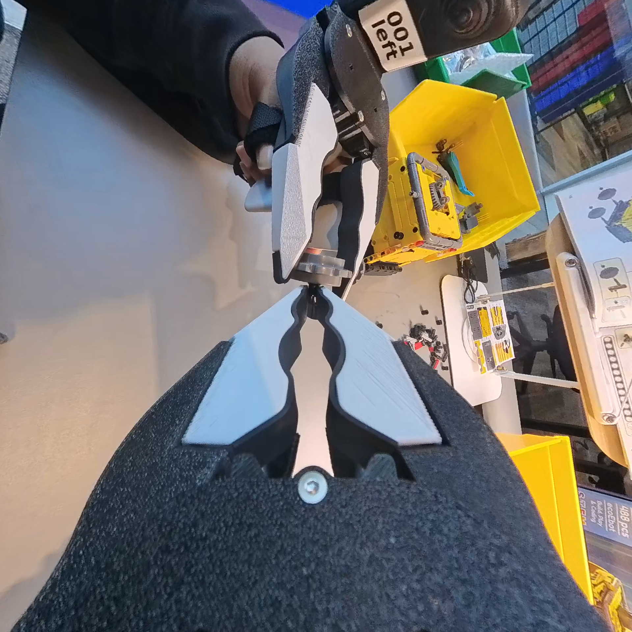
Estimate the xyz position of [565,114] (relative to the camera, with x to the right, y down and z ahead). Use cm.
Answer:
(329.0, -266.1, 349.4)

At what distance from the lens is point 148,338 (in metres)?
0.21

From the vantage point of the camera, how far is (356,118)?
160 mm

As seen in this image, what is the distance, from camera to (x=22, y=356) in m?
0.17

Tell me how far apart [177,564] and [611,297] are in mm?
443

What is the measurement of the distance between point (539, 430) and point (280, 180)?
7.454 feet

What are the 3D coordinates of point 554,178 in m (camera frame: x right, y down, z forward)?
(3.316, -1.909, 3.692)

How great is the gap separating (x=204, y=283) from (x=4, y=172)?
14.2 cm

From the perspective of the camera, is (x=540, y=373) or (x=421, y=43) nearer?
(x=421, y=43)

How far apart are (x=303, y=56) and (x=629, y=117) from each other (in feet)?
18.35

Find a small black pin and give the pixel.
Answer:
(312, 300)

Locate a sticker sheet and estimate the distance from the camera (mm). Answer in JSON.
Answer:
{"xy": [489, 338], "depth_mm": 499}

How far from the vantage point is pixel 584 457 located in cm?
174.1

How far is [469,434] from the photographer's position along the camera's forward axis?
6.5 centimetres

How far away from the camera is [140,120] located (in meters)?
0.23

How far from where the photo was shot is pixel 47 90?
0.20 meters

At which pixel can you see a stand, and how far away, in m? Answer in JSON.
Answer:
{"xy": [558, 280], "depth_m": 0.344}

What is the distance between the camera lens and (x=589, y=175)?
3.01m

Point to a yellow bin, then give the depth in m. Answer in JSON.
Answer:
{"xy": [479, 113], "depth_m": 0.480}

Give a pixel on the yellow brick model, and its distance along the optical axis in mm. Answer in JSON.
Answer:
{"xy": [403, 219], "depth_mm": 273}

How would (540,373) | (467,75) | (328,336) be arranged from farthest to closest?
(540,373)
(467,75)
(328,336)

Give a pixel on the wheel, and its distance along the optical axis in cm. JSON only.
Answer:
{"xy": [323, 268], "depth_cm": 13.2}

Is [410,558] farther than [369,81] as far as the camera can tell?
No
